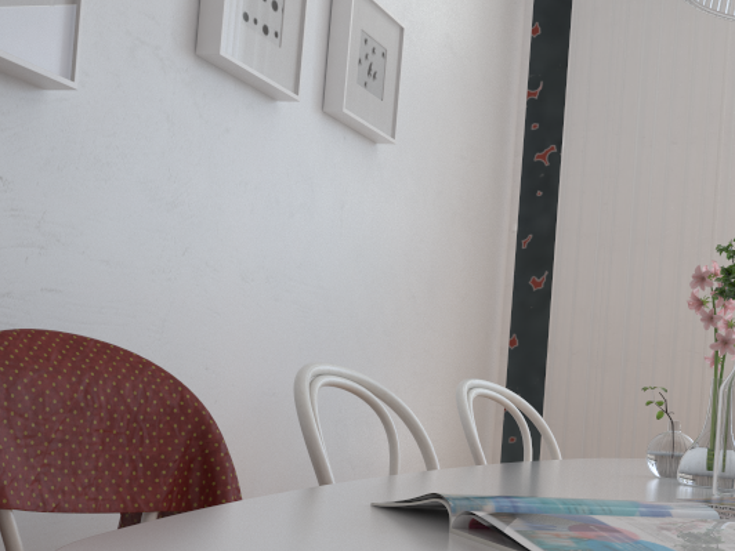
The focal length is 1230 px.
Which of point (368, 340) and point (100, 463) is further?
point (368, 340)

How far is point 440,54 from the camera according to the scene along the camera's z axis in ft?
10.5

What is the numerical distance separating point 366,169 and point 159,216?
873mm

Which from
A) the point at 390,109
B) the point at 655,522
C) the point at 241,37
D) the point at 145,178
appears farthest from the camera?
the point at 390,109

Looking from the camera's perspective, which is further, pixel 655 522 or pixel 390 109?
pixel 390 109

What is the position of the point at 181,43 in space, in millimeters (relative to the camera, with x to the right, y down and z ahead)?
(-296, -371, 2031)

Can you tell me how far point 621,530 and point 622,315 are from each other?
281cm

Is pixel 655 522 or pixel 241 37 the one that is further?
pixel 241 37

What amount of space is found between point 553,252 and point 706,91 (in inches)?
26.5

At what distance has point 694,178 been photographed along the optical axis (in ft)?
11.9

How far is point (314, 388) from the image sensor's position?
180 centimetres

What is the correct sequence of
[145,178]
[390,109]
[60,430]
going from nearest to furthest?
[60,430] → [145,178] → [390,109]

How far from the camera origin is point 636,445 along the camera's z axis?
3597 millimetres

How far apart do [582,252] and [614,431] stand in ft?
1.83

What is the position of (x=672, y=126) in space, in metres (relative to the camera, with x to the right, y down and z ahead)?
(0.92, -0.45, 3.67)

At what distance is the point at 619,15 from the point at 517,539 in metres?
3.12

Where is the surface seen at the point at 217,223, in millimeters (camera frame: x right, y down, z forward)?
(-257, -89, 2157)

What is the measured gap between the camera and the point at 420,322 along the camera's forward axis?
3157 millimetres

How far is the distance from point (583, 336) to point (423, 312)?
75 cm

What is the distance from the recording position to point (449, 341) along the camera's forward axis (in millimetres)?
3387

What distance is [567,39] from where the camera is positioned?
3925 millimetres

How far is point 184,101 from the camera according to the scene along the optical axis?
6.71ft

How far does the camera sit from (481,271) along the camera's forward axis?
144 inches
